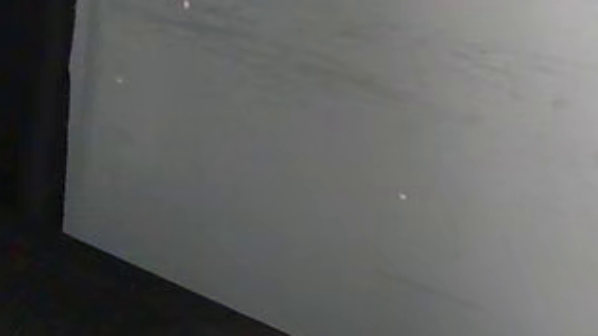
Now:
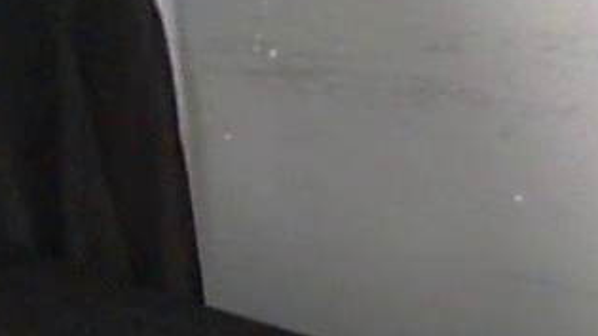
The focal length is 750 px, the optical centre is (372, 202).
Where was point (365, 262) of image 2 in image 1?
[236, 235]
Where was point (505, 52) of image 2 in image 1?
[419, 51]
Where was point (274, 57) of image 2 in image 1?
[185, 9]
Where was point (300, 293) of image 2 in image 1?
[162, 256]
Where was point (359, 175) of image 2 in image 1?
[249, 145]
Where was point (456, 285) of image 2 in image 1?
[324, 273]
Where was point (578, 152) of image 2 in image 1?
[468, 162]
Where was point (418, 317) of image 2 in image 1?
[279, 300]
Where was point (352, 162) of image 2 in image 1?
[244, 130]
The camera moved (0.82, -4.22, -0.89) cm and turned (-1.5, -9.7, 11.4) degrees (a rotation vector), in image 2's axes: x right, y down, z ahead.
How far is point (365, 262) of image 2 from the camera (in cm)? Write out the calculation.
Same point in image 1: (236, 235)
Lens distortion: small
Corrected for the turn = (236, 235) rotated by (1.5, 9.7, -11.4) degrees = (371, 228)
Disparity in y = 228 − 262 = -34 px
Pixels from centre = 228 − 202 = 26 px
Depth = (focal length × move down − pixels from centre × move ahead) / disparity = (750 × (-4.22) − 26 × (-0.89)) / (-34) = (-3165 − (-23.14)) / (-34) = -3141.86 / (-34) = 92.4 cm
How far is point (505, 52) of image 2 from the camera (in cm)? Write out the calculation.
Same point in image 1: (419, 51)
Lens distortion: small
Corrected for the turn = (419, 51) rotated by (1.5, 9.7, -11.4) degrees = (515, 8)
Disparity in y = 8 − 52 = -44 px
Pixels from centre = 8 − 202 = -194 px
Depth = (focal length × move down − pixels from centre × move ahead) / disparity = (750 × (-4.22) − (-194) × (-0.89)) / (-44) = (-3165 − 172.66) / (-44) = -3337.66 / (-44) = 75.9 cm
